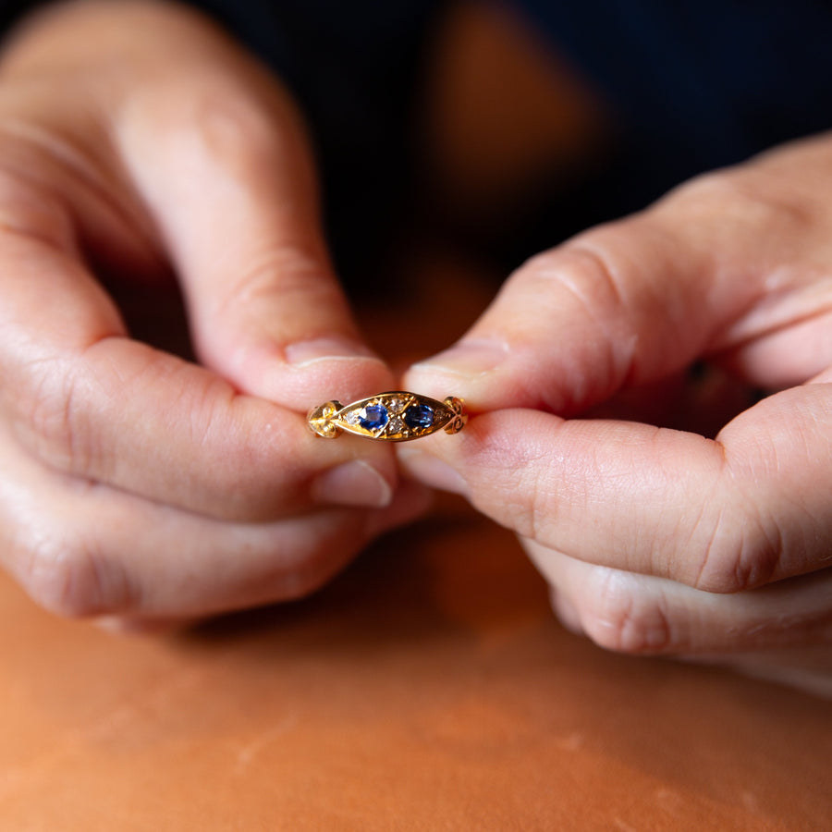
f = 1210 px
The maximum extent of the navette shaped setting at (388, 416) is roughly 1.8 cm.
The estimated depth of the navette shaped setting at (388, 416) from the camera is 13.8 cm.
